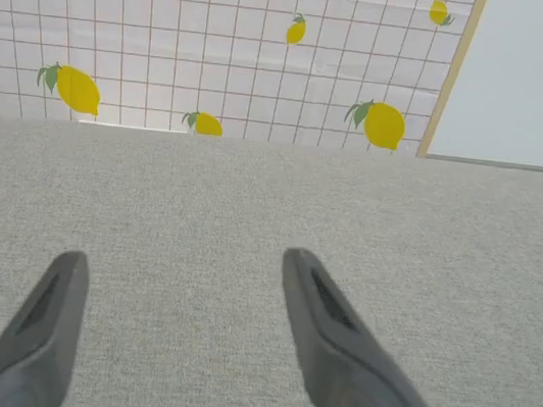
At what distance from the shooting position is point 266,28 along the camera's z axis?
36.37 inches

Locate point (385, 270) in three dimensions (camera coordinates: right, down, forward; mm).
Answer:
(68, 41, 325)

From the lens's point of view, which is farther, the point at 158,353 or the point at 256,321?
the point at 256,321

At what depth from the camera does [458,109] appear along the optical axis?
124.1 cm

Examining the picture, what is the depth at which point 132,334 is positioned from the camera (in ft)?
0.79

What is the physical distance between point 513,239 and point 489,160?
973mm

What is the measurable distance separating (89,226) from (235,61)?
2.287 feet

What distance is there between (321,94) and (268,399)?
832mm

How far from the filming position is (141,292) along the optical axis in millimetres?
268

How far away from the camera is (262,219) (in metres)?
0.35

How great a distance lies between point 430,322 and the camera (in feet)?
0.96

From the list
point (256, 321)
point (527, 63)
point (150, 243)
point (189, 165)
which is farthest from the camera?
point (527, 63)

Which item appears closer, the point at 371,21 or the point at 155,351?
the point at 155,351

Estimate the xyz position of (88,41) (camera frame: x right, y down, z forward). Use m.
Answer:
(-0.334, -0.302, 0.892)

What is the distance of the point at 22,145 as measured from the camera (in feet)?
1.31

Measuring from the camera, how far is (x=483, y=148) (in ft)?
4.28

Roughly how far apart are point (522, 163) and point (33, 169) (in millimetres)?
1215

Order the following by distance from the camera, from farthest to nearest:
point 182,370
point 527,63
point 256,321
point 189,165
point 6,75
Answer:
point 527,63
point 6,75
point 189,165
point 256,321
point 182,370

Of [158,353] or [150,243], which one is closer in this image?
[158,353]

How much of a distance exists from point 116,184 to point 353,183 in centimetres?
19.0

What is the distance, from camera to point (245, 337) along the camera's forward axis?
0.26 metres

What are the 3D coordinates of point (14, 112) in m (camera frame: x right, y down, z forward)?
(-0.514, -0.188, 0.946)

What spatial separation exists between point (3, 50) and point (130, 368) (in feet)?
2.85
